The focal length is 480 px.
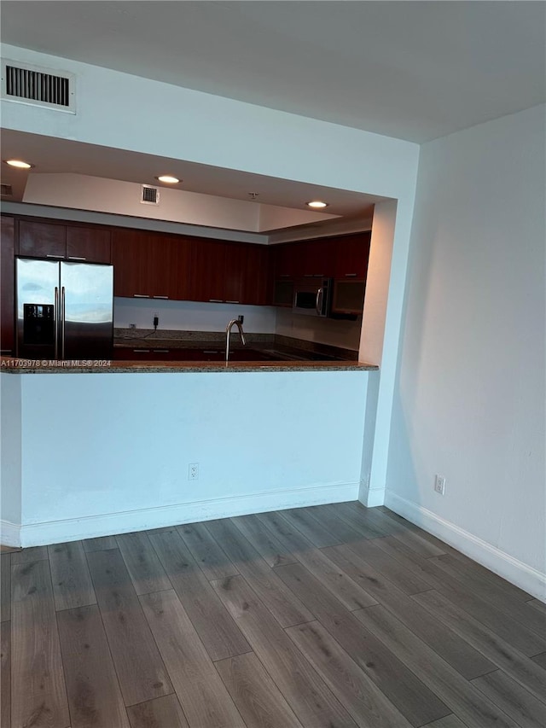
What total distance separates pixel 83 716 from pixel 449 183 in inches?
125

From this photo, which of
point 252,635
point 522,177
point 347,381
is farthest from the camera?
point 347,381

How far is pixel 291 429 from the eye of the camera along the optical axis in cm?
327

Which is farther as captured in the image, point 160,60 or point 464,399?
point 464,399

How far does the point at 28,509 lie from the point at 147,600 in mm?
897

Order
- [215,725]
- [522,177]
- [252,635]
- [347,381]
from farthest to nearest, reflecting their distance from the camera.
[347,381] → [522,177] → [252,635] → [215,725]

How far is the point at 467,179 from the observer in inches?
110

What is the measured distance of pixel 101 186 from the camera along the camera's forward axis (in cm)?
471

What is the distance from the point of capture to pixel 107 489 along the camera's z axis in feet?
9.12

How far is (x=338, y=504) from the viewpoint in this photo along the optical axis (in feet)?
11.3

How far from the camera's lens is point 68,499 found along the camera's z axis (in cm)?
270

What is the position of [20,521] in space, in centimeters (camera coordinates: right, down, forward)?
(-139, 87, 261)

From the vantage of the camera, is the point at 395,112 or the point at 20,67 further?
the point at 395,112

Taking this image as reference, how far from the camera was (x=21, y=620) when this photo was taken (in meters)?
2.04

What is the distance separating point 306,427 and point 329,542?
30.6 inches

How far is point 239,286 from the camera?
229 inches

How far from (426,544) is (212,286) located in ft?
12.4

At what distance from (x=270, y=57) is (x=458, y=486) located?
8.22ft

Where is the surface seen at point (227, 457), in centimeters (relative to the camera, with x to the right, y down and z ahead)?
(-30, 60, 309)

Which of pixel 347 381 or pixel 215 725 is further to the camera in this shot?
pixel 347 381

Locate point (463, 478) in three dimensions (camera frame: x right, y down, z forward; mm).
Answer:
(1144, 686, 2854)

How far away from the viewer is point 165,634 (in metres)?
2.03

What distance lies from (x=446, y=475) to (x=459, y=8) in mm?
2377
